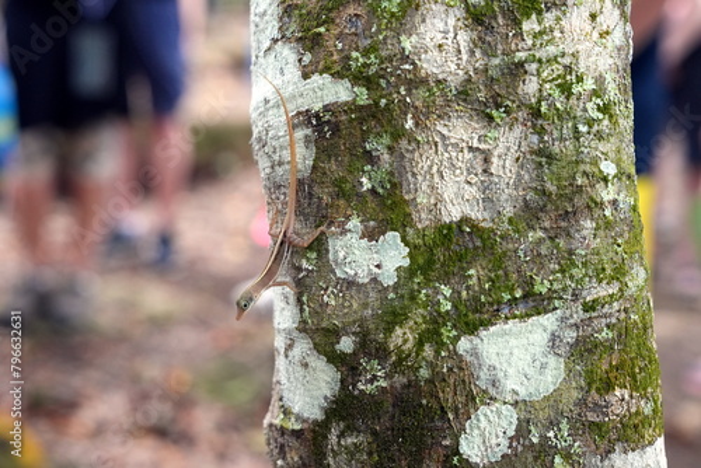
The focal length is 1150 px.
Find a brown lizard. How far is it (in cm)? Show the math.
Location: (283, 233)
Edges: (239, 317), (281, 93)
Apparent size = sqrt((281 - 239)^2 + (317 - 93)^2) = 228 px
True size ≈ 14.5 cm
Depth = focal length * true size / apparent size = 1150 * 14.5 / 228 = 73.1 cm
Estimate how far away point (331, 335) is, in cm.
70.4
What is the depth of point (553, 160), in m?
0.688
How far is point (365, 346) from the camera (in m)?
0.698
